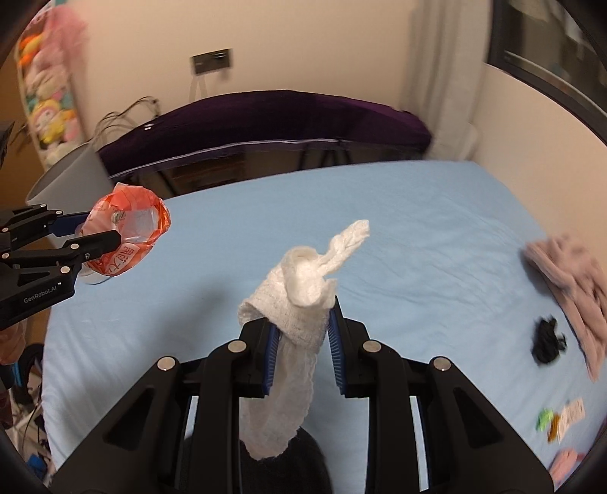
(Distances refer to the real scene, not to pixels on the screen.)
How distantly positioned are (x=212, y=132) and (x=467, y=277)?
34.52 inches

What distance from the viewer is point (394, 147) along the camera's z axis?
2.904 feet

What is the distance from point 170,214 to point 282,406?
2.043 ft

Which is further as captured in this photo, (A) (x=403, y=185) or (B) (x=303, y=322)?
(A) (x=403, y=185)

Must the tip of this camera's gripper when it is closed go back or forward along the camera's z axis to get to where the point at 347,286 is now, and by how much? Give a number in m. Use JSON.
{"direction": "forward", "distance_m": 0.301}

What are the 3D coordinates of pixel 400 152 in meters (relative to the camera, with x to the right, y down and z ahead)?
(0.440, -0.421, 0.941)

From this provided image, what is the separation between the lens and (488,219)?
565 mm

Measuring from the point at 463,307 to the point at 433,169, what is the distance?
0.56 m

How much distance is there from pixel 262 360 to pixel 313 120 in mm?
846

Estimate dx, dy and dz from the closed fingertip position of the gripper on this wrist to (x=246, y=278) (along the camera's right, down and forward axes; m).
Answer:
(-0.111, 0.029, 0.313)

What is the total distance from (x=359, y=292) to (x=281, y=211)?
277 millimetres

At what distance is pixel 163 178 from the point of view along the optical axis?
3.239 feet

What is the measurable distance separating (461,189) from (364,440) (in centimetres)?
78.5

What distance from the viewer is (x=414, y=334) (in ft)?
1.19

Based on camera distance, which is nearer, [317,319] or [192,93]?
[317,319]

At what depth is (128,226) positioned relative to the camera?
0.509 ft

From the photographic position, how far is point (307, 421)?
276 mm

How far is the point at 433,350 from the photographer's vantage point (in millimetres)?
338

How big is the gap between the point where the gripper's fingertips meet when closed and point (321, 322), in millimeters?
28

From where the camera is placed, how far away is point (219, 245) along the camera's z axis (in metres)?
0.50

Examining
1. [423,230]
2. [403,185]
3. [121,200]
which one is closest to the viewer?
[121,200]

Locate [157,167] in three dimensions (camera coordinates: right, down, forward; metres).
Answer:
(-0.546, -0.292, 0.715)

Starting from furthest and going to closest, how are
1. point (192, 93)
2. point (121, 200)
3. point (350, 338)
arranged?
point (192, 93), point (121, 200), point (350, 338)

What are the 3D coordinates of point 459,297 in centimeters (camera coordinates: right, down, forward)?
(32.8, 11.0, 40.3)

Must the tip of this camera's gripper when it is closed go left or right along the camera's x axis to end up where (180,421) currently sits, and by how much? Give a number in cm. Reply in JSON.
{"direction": "left", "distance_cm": 3.9}

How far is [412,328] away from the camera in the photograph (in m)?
0.37

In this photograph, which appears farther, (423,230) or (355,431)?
(423,230)
